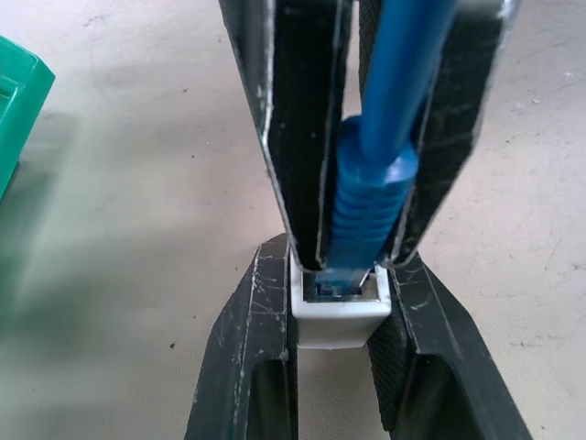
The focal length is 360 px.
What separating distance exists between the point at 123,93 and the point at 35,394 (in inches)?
4.17

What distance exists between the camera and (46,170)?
0.412 feet

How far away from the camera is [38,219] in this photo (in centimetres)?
11.6

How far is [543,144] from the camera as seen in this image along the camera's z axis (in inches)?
4.45

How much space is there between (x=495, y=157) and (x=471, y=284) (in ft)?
0.14

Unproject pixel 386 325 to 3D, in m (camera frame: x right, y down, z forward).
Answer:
(0.017, 0.020, 0.067)

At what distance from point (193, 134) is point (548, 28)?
0.455ft

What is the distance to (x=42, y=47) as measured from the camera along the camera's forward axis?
0.16 m

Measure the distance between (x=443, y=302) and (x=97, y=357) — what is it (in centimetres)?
8.7

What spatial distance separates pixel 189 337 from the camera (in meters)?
0.09

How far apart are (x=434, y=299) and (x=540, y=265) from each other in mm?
50

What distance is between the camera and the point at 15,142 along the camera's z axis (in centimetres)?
10.9

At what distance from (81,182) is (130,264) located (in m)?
0.04

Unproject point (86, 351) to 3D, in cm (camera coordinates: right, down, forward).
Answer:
(-5.5, 3.5, 9.5)

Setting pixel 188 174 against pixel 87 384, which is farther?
pixel 188 174

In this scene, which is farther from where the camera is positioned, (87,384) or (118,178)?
(118,178)

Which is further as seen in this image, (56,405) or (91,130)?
(91,130)

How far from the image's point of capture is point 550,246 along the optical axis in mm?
98

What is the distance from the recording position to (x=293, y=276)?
0.232 feet

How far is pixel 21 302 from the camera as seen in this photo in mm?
104

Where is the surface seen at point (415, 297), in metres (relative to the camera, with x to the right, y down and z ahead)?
(0.022, 0.014, 0.066)
